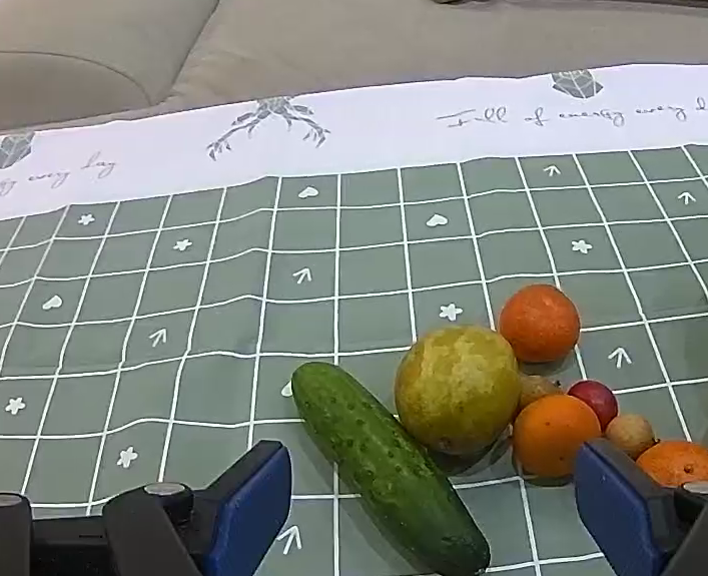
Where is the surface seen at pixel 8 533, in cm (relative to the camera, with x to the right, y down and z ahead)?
(-4.4, 3.1, 8.4)

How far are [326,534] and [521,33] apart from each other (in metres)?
0.595

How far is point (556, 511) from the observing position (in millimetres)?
351

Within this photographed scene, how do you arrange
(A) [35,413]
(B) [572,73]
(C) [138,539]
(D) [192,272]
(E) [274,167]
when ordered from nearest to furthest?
1. (C) [138,539]
2. (A) [35,413]
3. (D) [192,272]
4. (E) [274,167]
5. (B) [572,73]

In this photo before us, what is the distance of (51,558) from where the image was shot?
3.54 inches

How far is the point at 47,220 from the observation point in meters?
0.611

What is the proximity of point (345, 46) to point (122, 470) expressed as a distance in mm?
547

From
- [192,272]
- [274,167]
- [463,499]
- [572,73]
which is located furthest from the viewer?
[572,73]

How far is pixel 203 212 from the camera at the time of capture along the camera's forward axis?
585mm

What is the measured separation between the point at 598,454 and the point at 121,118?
0.721m

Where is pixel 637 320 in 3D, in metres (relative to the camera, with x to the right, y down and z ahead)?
(0.174, 0.020, 0.438)

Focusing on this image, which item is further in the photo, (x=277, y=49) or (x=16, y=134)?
(x=277, y=49)

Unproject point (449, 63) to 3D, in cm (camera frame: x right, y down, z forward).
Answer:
(9.4, -22.9, 73.4)

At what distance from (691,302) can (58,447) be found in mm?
405

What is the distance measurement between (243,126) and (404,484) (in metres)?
0.440

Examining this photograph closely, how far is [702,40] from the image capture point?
726mm

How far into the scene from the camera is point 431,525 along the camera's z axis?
1.056 feet

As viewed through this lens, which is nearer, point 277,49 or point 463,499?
point 463,499

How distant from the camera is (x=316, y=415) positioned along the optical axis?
0.384m

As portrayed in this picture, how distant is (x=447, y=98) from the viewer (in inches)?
26.57

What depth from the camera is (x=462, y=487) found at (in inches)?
14.60

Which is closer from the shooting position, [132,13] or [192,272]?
[192,272]

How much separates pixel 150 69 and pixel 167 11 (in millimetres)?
146
